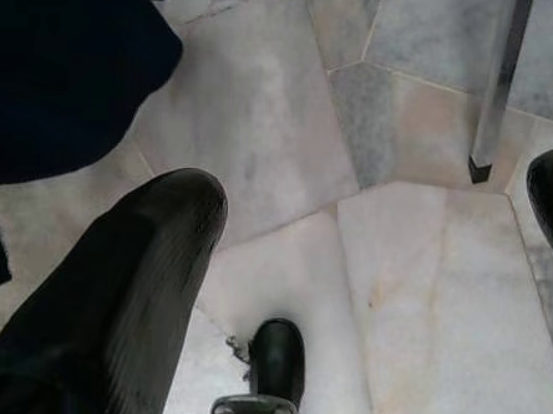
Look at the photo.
What is the distance between the camera and point (x=458, y=11)? Give it in m. A rough figure will do.
about 0.68 m
Depth reading at the marble floor at (x=406, y=266)? Give it in m. A rough figure will do.
about 0.67 m
Looking at this photo, what's the depth of point (x=241, y=87)? Give it in m. A rough figure will do.
about 0.70 m
What distance separates point (x=341, y=136) from the camera? Give it in m. A rough figure will do.
about 0.69 m
